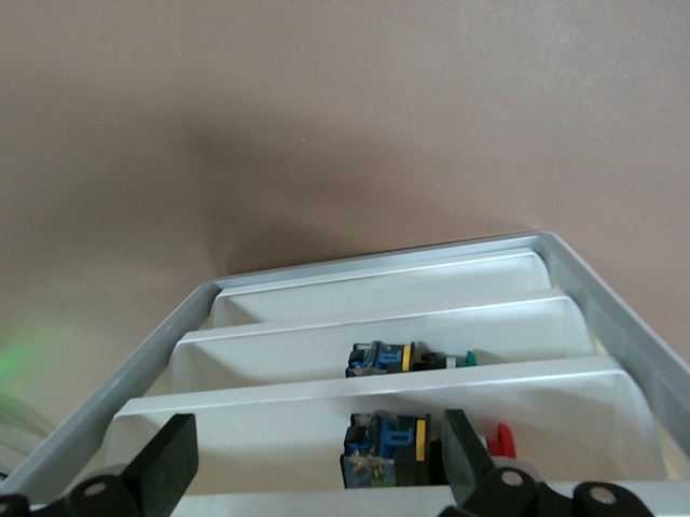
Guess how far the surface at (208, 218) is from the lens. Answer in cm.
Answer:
Somewhere near 34.3 cm.
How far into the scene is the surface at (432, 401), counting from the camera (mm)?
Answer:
The camera is 193 mm from the surface at (432, 401).
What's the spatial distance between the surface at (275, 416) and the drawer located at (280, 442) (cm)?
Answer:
1.6 cm or so.
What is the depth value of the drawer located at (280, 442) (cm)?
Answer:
I'd say 21.4 cm.
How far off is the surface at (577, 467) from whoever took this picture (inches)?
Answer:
It's about 7.6 in away.
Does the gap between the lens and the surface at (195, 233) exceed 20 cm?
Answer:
Yes
